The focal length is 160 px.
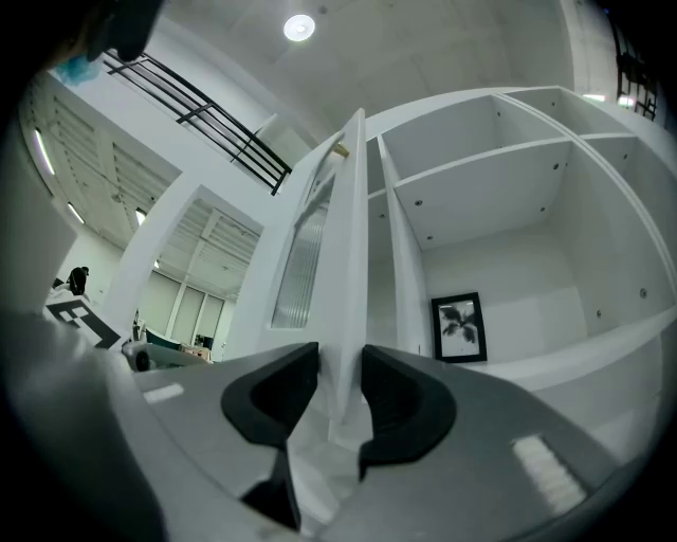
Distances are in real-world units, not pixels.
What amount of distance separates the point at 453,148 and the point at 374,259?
474 mm

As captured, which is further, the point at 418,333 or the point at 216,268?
the point at 216,268

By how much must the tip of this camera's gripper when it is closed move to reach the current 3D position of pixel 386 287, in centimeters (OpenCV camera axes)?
(13.7, 0.5, 33.5)

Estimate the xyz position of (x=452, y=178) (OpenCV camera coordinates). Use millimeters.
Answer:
(198, -158, 228)

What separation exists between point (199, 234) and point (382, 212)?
2798 millimetres

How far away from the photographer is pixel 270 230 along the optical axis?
4.645ft

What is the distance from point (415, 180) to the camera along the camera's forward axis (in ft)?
0.821

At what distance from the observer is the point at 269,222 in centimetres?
158.0

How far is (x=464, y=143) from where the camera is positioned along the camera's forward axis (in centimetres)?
36.6

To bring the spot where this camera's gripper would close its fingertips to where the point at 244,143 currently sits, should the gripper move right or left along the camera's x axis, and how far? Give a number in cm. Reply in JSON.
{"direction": "left", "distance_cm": 129.8}

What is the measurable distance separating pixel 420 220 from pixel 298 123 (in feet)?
12.011

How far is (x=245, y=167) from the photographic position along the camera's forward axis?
5.515 ft

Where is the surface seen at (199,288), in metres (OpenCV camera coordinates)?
(-4.923, 0.743, 4.453)

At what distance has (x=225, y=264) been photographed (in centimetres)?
282.4

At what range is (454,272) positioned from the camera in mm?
350

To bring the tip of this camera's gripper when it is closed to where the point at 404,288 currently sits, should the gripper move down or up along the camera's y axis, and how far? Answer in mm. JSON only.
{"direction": "up", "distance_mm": 27}

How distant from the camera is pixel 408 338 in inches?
6.29

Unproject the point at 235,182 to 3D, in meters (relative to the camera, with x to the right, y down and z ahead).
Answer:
(-1.065, -0.854, 1.327)

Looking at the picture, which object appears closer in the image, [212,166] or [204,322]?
[212,166]

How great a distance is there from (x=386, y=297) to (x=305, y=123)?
12.655 feet

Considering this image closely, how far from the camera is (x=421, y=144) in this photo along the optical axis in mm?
416

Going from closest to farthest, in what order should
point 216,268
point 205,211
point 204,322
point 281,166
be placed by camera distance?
point 205,211
point 281,166
point 216,268
point 204,322

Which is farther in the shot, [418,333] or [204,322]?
[204,322]

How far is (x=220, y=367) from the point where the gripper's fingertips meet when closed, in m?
0.072

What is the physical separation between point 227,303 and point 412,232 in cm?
681.7

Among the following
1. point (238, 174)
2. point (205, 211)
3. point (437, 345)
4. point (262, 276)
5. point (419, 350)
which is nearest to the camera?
point (419, 350)

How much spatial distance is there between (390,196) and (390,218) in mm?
53
